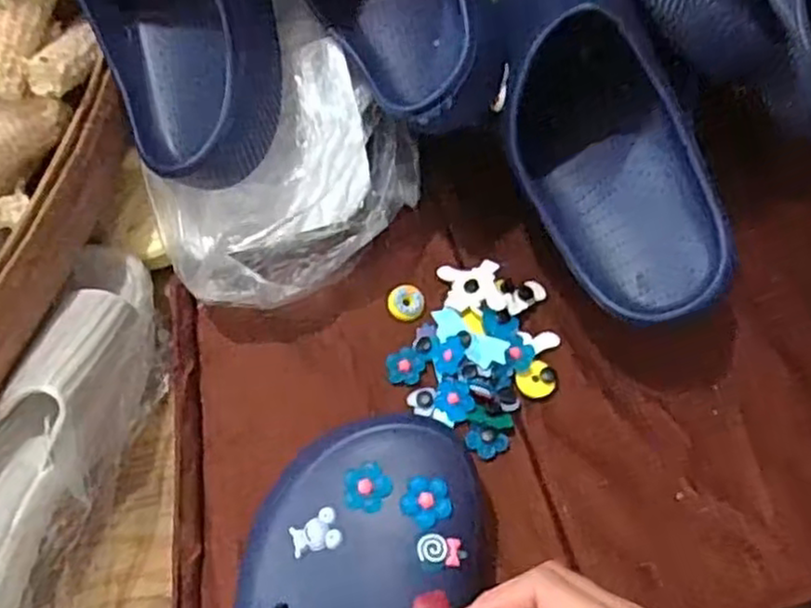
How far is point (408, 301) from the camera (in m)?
0.491
